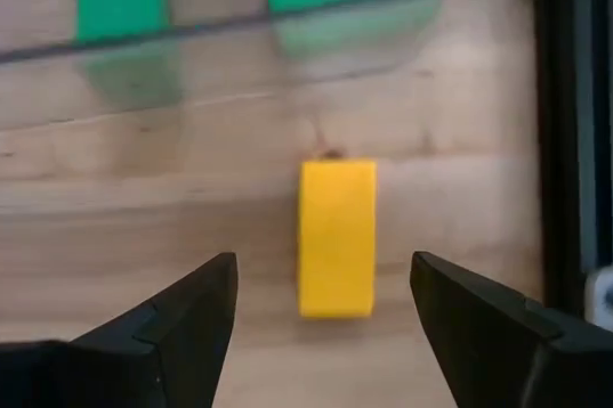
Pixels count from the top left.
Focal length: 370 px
### Measured only along the gripper's pointing direction, how far away from the fingertips is the loose yellow block at (338, 236)? Reply in plain English.
The loose yellow block at (338, 236): 34 mm.

